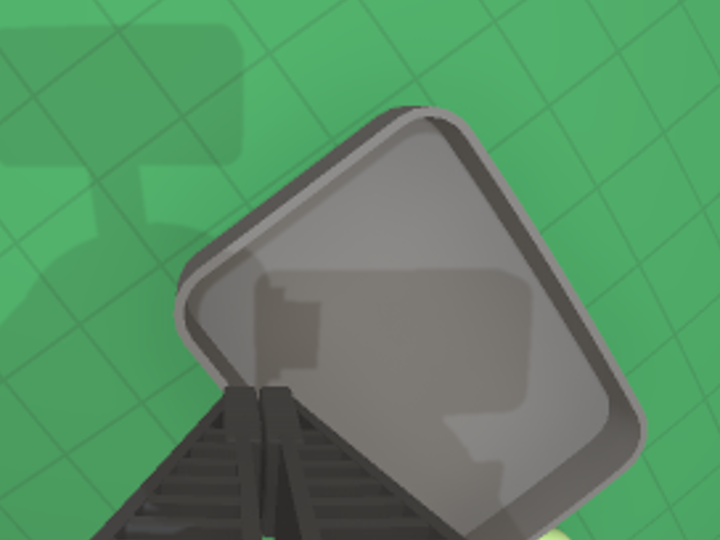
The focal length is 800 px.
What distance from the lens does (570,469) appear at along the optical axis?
312mm

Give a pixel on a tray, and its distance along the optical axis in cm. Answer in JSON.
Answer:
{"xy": [422, 329], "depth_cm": 29.4}

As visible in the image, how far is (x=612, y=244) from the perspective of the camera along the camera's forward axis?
306 mm

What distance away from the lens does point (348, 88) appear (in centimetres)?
27.4

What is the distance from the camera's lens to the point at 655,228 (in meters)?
0.309
